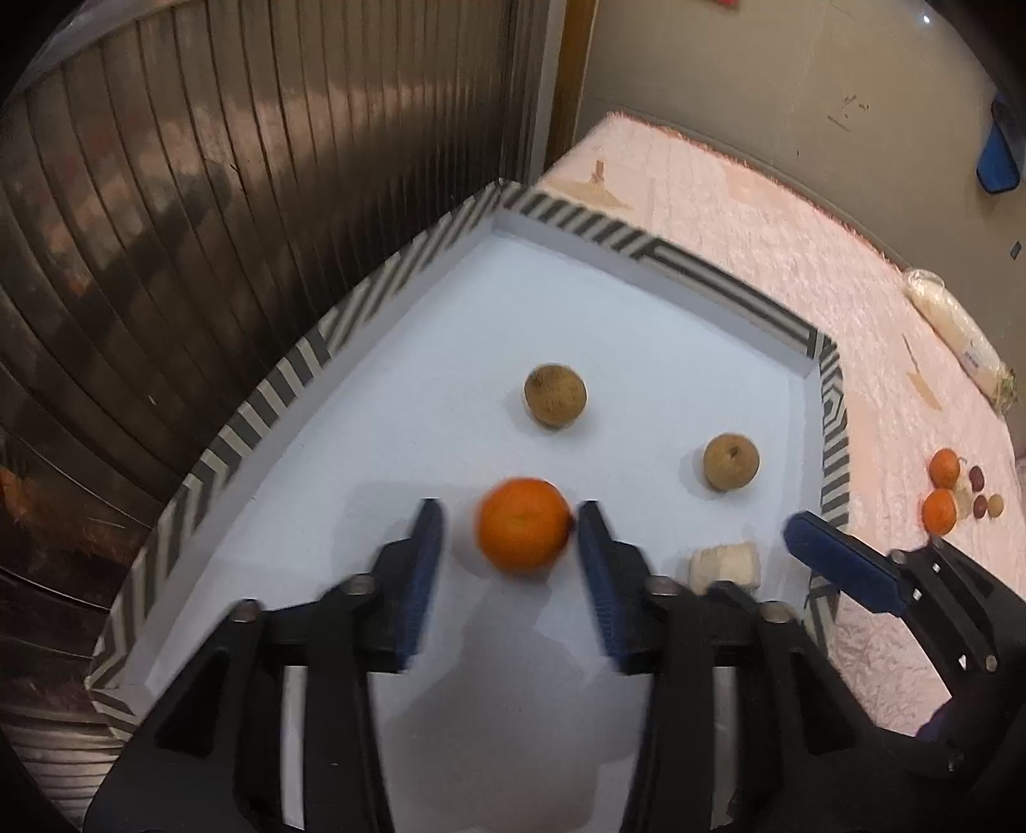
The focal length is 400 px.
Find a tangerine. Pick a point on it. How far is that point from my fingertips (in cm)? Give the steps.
Where the fingertips would meet: pixel (507, 522), depth ≈ 13.1 cm
Tangerine: pixel (525, 519), depth ≈ 11.5 cm
Ahead = object depth - fingertip depth = 11.5 - 13.1 = -1.6 cm
Right of the fingertips ≈ 0.5 cm
Down from the fingertips ≈ -0.5 cm
Distance = √(ahead² + right² + down²) = √((-1.6)² + 0.5² + (-0.5)²) = 1.7 cm
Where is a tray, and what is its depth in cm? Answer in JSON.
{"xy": [511, 724], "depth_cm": 10.4}
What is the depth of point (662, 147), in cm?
38.8
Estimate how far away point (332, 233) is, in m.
0.278
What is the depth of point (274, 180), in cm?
19.4
